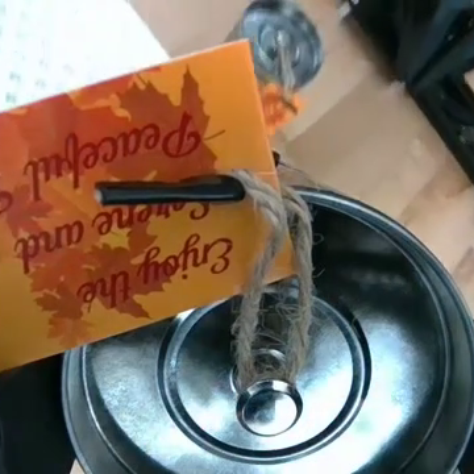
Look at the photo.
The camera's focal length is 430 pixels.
Question: fingers -> the orange tag: lateral, vertical, depth? No need to be exact.
Answer: left by 3cm, up by 4cm and back by 4cm

Question: Estimate the straight-line distance from the gripper tips to the silver tin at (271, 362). No need to be exact.
Answer: ~3cm

